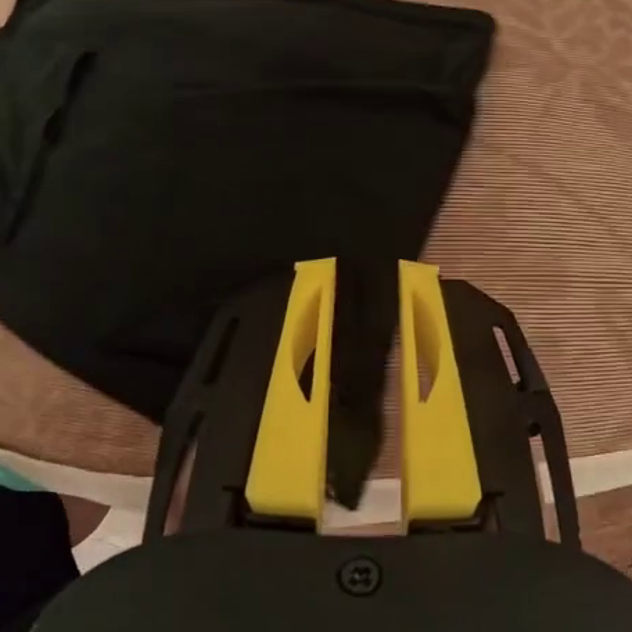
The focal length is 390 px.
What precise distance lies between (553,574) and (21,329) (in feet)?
1.062

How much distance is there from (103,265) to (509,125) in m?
0.277

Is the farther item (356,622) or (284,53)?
(284,53)

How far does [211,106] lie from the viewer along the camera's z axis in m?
0.229

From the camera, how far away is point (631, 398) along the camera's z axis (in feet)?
0.621

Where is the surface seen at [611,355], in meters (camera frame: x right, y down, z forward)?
(0.177, 0.028, 0.192)

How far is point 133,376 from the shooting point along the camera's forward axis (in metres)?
0.229

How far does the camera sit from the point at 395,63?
212 millimetres

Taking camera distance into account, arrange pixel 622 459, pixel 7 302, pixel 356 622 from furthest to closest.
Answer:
pixel 7 302 → pixel 622 459 → pixel 356 622

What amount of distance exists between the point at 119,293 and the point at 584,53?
0.364 meters

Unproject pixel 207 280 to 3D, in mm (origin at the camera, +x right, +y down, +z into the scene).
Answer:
(-64, -20, 223)

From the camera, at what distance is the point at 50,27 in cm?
25.9

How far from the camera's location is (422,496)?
6.2 cm

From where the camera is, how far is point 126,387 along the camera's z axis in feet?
0.755

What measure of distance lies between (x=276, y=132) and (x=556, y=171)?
178 mm

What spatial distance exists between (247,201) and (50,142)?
183mm

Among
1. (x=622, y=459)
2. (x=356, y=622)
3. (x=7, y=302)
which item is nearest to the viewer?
(x=356, y=622)

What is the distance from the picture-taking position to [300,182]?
21.7 cm

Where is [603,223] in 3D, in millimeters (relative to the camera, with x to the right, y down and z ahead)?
(178, -54, 195)

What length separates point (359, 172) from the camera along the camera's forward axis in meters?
0.212

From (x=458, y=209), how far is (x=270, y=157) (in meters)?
0.116

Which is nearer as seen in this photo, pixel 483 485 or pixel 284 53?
pixel 483 485
